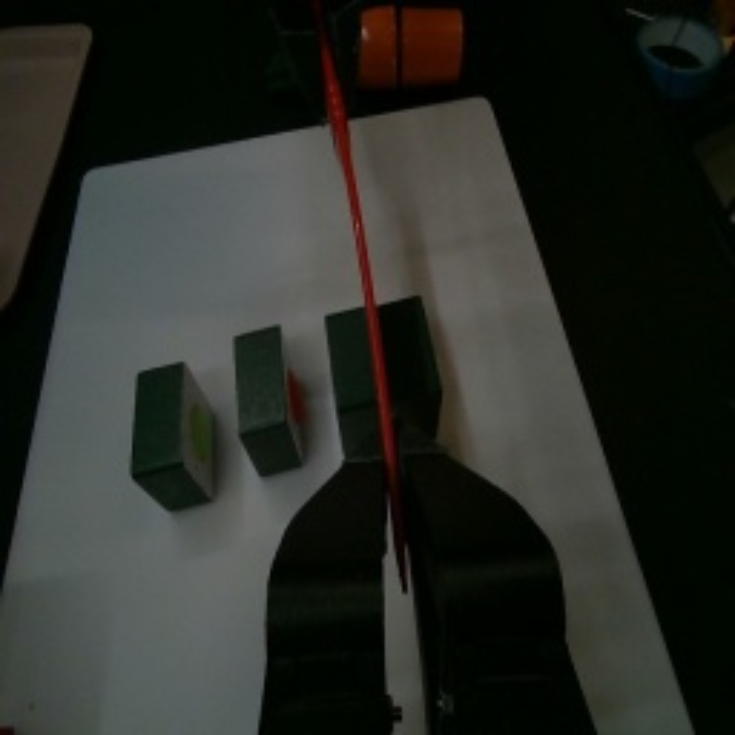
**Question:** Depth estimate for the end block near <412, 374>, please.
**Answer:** Depth: 156mm.

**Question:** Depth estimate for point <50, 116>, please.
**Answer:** Depth: 278mm.

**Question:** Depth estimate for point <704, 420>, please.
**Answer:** Depth: 177mm.

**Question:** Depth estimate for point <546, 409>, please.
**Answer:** Depth: 183mm.

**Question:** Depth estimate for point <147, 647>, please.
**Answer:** Depth: 161mm.

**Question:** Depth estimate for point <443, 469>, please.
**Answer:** Depth: 103mm.

